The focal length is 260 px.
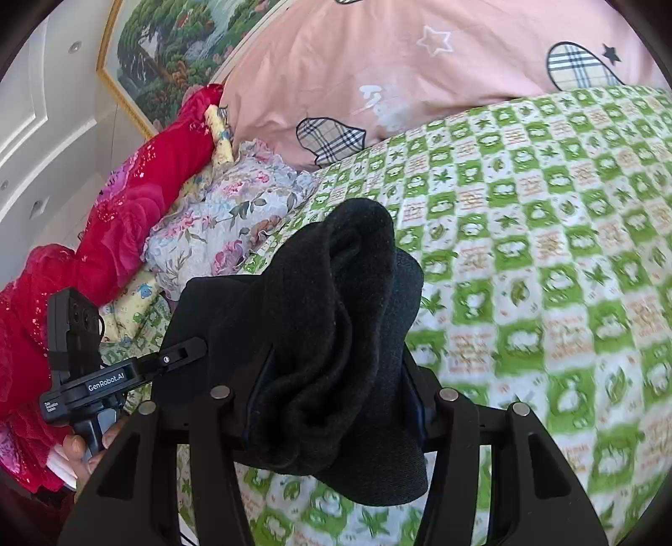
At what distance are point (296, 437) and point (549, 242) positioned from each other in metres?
0.25

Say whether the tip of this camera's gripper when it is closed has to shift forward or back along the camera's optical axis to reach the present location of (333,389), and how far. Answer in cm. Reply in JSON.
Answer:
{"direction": "back", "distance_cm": 3.8}

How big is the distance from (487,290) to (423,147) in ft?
0.91

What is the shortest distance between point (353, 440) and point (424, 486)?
4.1cm

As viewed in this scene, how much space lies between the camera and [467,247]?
23.6 centimetres

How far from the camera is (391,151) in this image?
1.353ft

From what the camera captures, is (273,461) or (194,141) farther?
(194,141)

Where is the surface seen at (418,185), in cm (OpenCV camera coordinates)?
(11.9, -12.8, 33.2)

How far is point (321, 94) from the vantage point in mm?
419

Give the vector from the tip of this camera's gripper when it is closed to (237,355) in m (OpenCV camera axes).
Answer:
(-0.061, 0.013, 0.020)

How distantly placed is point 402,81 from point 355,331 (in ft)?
1.48

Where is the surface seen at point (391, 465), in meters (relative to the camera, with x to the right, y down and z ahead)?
(0.024, 0.077, 0.082)

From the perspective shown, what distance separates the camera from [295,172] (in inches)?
24.31

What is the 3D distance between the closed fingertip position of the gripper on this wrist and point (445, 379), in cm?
10.0

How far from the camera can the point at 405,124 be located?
403 mm

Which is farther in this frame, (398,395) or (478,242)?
(478,242)

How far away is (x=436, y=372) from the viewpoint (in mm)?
178

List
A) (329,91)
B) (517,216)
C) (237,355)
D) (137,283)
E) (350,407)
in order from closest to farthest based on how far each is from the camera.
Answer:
(350,407) < (237,355) < (517,216) < (329,91) < (137,283)

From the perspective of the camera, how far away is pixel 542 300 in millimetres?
153

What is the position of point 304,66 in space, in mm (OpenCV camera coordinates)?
(-57, -414, 382)

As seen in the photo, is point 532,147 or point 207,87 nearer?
point 532,147

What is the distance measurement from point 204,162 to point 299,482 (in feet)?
2.41

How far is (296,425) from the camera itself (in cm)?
8.3

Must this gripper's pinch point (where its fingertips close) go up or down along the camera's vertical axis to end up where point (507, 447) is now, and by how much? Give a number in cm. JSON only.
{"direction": "down", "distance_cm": 1.7}

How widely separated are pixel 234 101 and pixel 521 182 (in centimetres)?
62.4

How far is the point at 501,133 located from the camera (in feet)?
0.89

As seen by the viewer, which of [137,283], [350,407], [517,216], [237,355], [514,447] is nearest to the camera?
[514,447]
